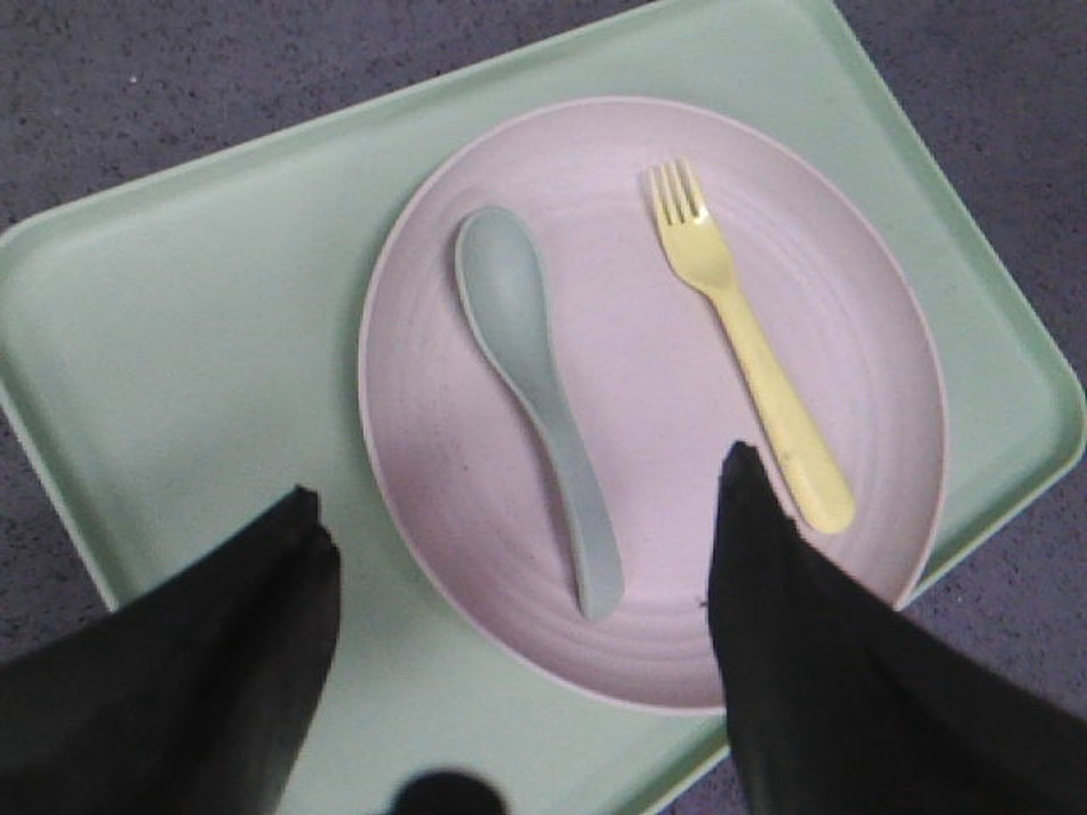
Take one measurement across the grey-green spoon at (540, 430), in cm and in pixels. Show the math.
Real span ≈ 14.6 cm
Endpoints: (482, 210), (591, 618)
Span in the image = √((591 − 482)² + (618 − 210)²) = 422 px
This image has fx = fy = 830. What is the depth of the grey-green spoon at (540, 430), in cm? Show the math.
Depth = focal length × real span ÷ span in the image = 830 × 14.6 ÷ 422 = 28.7 cm
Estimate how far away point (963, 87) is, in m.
0.416
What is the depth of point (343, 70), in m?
0.315
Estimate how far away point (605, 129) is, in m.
0.330
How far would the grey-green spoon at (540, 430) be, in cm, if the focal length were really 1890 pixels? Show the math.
Depth = focal length × real span ÷ span in the image = 1890 × 14.6 ÷ 422 = 65.4 cm
